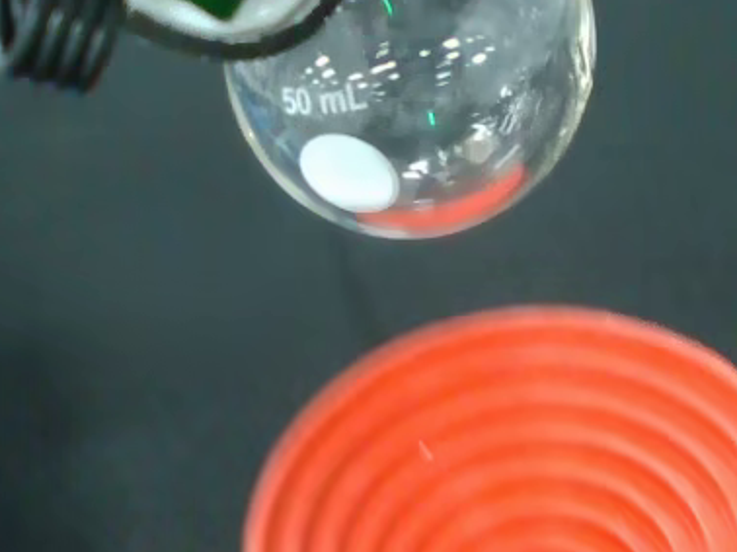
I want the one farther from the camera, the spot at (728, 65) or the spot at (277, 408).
The spot at (728, 65)
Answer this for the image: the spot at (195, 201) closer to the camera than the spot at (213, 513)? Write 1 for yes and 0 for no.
0
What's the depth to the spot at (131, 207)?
Around 14.5 inches
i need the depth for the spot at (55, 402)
Around 12.2 inches
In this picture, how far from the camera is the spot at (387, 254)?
Around 13.0 inches
